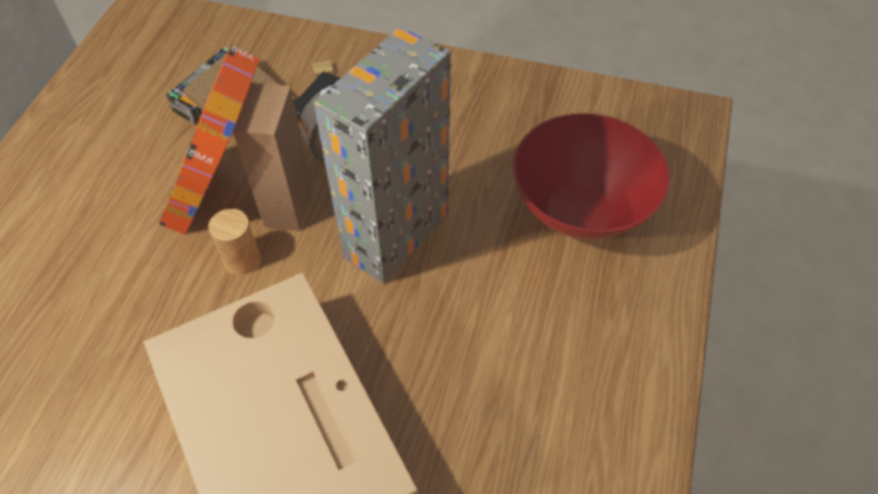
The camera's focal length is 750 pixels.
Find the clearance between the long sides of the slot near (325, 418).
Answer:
0.6 in
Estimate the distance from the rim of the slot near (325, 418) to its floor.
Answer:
0.3 in
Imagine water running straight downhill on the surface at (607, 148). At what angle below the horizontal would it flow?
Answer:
59 deg
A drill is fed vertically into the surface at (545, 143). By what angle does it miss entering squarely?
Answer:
62 deg
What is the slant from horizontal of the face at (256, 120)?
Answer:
0 deg
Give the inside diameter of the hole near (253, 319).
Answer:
1.4 in
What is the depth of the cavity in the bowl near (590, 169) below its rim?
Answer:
2.4 in
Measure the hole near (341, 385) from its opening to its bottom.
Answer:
0.3 in
